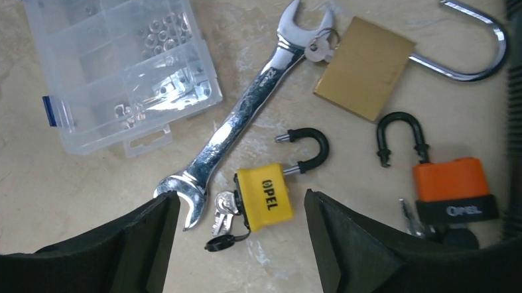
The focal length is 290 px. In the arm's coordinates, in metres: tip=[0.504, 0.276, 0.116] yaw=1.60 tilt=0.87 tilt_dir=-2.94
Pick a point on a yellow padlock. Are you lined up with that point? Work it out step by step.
Yellow padlock: pixel (262, 203)
Where the gripper would land if lowered straight down: (259, 196)
Error right in the picture ≈ 0.002 m
Error up in the picture ≈ -0.005 m
Picture right, in the arm's axes = (cos(yaw), sin(yaw)) = (cos(1.60), sin(1.60)) = (-0.029, 1.000)
Picture up, in the arm's axes = (-sin(yaw), cos(yaw)) = (-1.000, -0.029)
Move = error right × picture right + error up × picture up = 0.002 × (-0.029, 1.000) + (-0.005) × (-1.000, -0.029) = (0.005, 0.002) m
Target = tip + move = (0.504, 0.276) + (0.005, 0.002) = (0.509, 0.278) m
Distance to move = √(0.005² + 0.002²) = 0.005 m
Lined up (within 0.02 m)? 0.005 < 0.02, so yes
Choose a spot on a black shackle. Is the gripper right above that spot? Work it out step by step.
Black shackle: pixel (403, 117)
Where the gripper would land if lowered straight down: (259, 196)
Error right in the picture ≈ 0.109 m
Error up in the picture ≈ 0.060 m
Picture right, in the arm's axes = (cos(yaw), sin(yaw)) = (cos(1.60), sin(1.60)) = (-0.029, 1.000)
Picture up, in the arm's axes = (-sin(yaw), cos(yaw)) = (-1.000, -0.029)
Move = error right × picture right + error up × picture up = 0.109 × (-0.029, 1.000) + 0.060 × (-1.000, -0.029) = (-0.063, 0.107) m
Target = tip + move = (0.504, 0.276) + (-0.063, 0.107) = (0.441, 0.383) m
Distance to move = √((-0.063)² + 0.107²) = 0.124 m
Lined up (within 0.02 m)? 0.124 ≥ 0.02, so no
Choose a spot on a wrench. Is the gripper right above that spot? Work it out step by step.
Wrench: pixel (187, 181)
Where the gripper would land if lowered straight down: (259, 196)
Error right in the picture ≈ -0.066 m
Error up in the picture ≈ 0.010 m
Picture right, in the arm's axes = (cos(yaw), sin(yaw)) = (cos(1.60), sin(1.60)) = (-0.029, 1.000)
Picture up, in the arm's axes = (-sin(yaw), cos(yaw)) = (-1.000, -0.029)
Move = error right × picture right + error up × picture up = -0.066 × (-0.029, 1.000) + 0.010 × (-1.000, -0.029) = (-0.008, -0.066) m
Target = tip + move = (0.504, 0.276) + (-0.008, -0.066) = (0.496, 0.210) m
Distance to move = √((-0.008)² + (-0.066)²) = 0.066 m
Lined up (within 0.02 m)? 0.066 ≥ 0.02, so no
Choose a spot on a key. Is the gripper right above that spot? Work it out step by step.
Key: pixel (320, 52)
Where the gripper would land if lowered straight down: (259, 196)
Error right in the picture ≈ 0.048 m
Error up in the picture ≈ 0.113 m
Picture right, in the arm's axes = (cos(yaw), sin(yaw)) = (cos(1.60), sin(1.60)) = (-0.029, 1.000)
Picture up, in the arm's axes = (-sin(yaw), cos(yaw)) = (-1.000, -0.029)
Move = error right × picture right + error up × picture up = 0.048 × (-0.029, 1.000) + 0.113 × (-1.000, -0.029) = (-0.114, 0.045) m
Target = tip + move = (0.504, 0.276) + (-0.114, 0.045) = (0.390, 0.321) m
Distance to move = √((-0.114)² + 0.045²) = 0.123 m
Lined up (within 0.02 m)? 0.123 ≥ 0.02, so no
